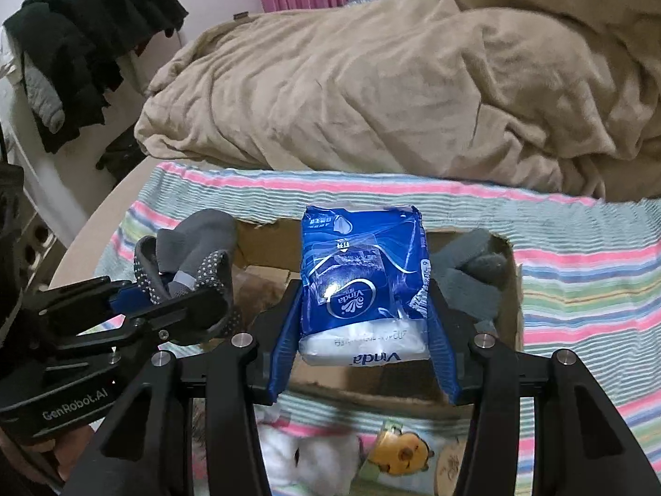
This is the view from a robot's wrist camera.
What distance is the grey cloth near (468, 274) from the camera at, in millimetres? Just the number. 186
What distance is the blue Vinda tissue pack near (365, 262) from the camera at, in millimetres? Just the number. 110
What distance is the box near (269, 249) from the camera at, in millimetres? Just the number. 264
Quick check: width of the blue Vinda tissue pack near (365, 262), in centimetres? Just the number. 4.8
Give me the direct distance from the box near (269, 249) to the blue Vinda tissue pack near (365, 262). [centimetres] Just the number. 18.0
